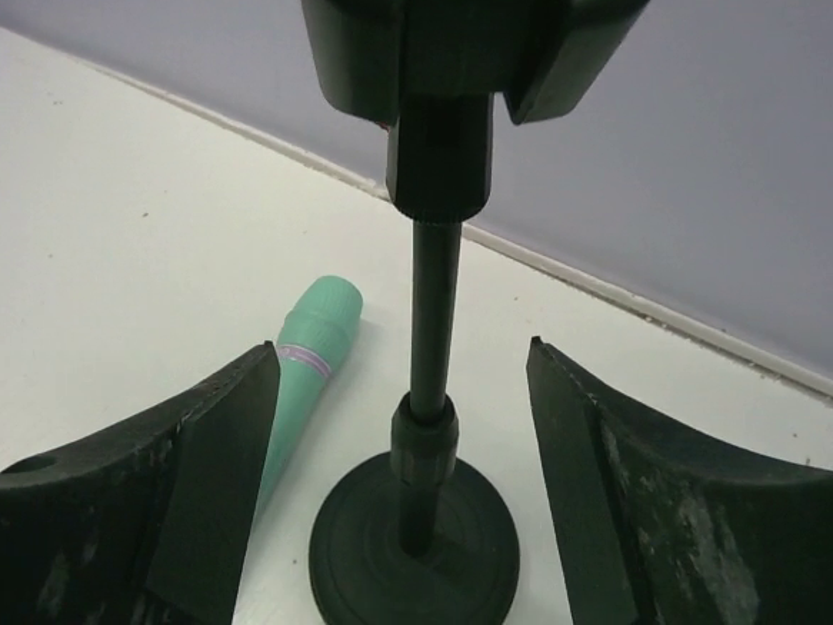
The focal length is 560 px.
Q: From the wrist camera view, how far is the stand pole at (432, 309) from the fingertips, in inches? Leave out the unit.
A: 0.7
